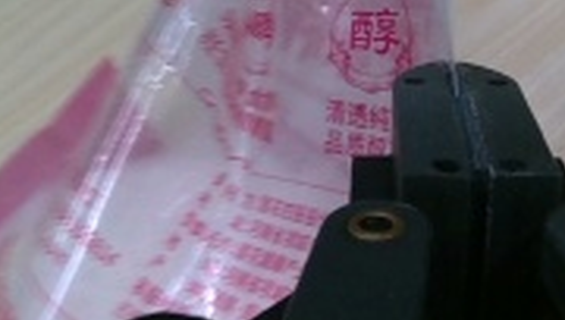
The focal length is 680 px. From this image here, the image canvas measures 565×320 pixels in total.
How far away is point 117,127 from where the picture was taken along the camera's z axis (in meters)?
0.218

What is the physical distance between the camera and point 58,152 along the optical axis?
0.220 metres

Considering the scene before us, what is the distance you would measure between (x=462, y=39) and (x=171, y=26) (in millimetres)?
97

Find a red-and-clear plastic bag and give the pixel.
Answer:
(258, 108)

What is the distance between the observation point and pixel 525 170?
79 millimetres

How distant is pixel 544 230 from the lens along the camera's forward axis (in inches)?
2.86

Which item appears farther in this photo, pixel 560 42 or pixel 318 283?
pixel 560 42

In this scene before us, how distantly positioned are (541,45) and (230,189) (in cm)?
10.0

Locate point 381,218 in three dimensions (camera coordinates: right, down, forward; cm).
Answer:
(1.1, 0.7, 7.7)

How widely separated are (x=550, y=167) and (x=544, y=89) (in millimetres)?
115

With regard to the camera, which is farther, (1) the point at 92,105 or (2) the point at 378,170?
(1) the point at 92,105

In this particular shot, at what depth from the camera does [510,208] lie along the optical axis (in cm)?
7.9

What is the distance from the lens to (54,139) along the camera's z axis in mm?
224

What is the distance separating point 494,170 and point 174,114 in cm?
14.6

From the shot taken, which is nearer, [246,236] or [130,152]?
[246,236]

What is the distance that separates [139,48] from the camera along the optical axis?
0.776 feet

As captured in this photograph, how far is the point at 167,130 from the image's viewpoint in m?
0.212

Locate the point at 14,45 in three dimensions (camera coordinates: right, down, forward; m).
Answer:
(-0.092, -0.041, 0.257)
